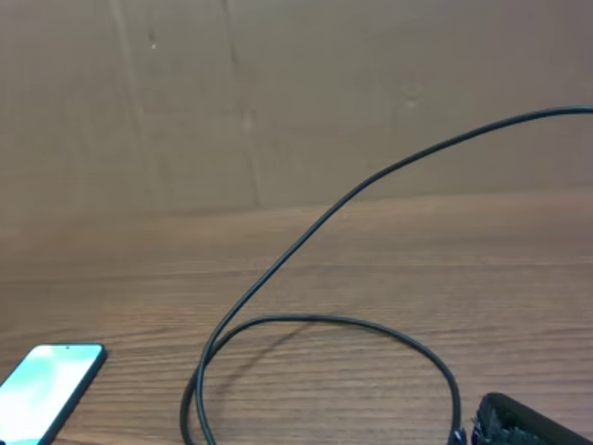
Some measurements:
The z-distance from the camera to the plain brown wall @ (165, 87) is 61.0cm.
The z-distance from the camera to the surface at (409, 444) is 30.0cm.
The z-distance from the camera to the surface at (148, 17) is 57.8cm.
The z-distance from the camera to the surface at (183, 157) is 64.5cm.
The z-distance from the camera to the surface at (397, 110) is 58.4cm.
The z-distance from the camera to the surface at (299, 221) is 60.0cm.
